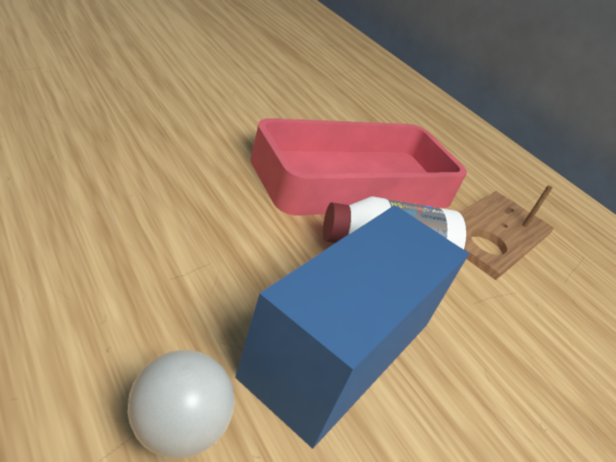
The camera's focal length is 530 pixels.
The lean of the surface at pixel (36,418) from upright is 90 deg.
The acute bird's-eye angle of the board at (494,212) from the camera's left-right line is 46 deg.
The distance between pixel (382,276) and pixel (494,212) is 26.1 cm.
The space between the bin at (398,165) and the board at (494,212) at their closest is 1.5 cm.
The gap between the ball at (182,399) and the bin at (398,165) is 18.5 cm.
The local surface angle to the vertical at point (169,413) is 43 deg.
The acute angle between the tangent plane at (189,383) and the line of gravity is 78 deg.
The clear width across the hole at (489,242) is 3.4 cm.
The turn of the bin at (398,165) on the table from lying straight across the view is 23 deg.
